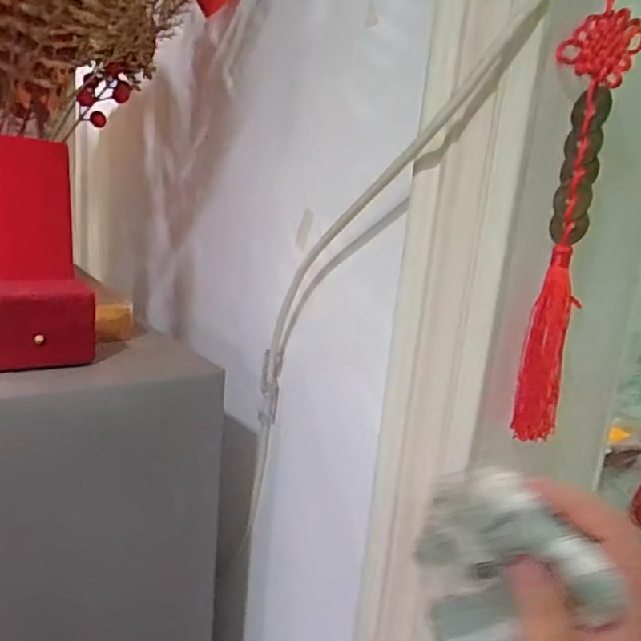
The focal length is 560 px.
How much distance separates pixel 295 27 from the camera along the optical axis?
0.45m

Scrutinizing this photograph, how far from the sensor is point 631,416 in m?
1.23

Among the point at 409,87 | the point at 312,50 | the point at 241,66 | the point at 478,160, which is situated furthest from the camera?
the point at 241,66

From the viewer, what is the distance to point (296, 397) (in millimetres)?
472

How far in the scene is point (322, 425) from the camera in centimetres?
44.7

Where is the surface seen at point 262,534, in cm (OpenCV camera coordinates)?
(-5.5, 20.2, 52.1)

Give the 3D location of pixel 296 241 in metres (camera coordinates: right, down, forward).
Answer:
(-0.020, -0.064, 0.458)

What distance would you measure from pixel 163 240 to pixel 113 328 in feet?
0.78

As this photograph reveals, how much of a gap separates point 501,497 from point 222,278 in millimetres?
387

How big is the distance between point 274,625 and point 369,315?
0.32 metres

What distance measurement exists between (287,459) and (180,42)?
45.2 centimetres

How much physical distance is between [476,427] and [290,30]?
340mm

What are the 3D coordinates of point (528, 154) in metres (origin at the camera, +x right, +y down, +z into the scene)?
(0.108, -0.086, 0.302)

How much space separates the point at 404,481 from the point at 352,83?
0.887ft

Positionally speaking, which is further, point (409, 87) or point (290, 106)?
point (290, 106)

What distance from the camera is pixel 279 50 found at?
1.537 feet

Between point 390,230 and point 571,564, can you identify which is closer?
point 571,564

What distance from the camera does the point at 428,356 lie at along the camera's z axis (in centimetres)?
33.9

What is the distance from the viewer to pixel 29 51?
41.4cm

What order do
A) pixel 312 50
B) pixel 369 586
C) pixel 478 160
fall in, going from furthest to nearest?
pixel 312 50, pixel 369 586, pixel 478 160

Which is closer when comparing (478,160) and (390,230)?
(478,160)

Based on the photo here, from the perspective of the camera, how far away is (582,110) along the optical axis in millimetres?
304

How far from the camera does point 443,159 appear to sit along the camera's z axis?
0.32 m
